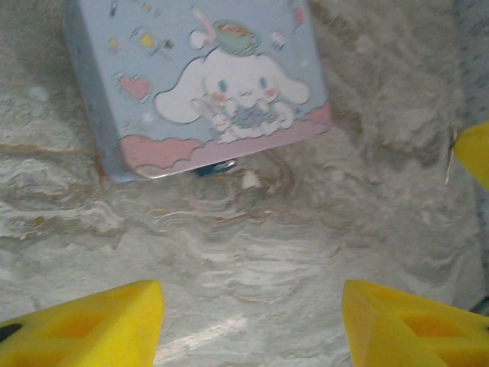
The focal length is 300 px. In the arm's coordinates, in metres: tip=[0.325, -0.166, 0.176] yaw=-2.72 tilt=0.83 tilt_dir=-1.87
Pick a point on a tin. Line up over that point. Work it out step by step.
Tin: pixel (199, 84)
Spot straight below the gripper: (126, 256)
Error right in the image ≈ 0.018 m
Error up in the image ≈ 0.108 m
Image right, in the arm's axes = (cos(yaw), sin(yaw)) = (cos(-2.72), sin(-2.72)) = (-0.912, -0.409)
Image up, in the arm's axes = (-sin(yaw), cos(yaw)) = (0.409, -0.912)
Move = error right × image right + error up × image up = 0.018 × (-0.912, -0.409) + 0.108 × (0.409, -0.912) = (0.028, -0.106) m
Target = tip + move = (0.325, -0.166) + (0.028, -0.106) = (0.353, -0.272) m
Distance to move = √(0.028² + (-0.106)²) = 0.110 m
Already lined up (within 0.02 m)? 0.110 ≥ 0.02, so no
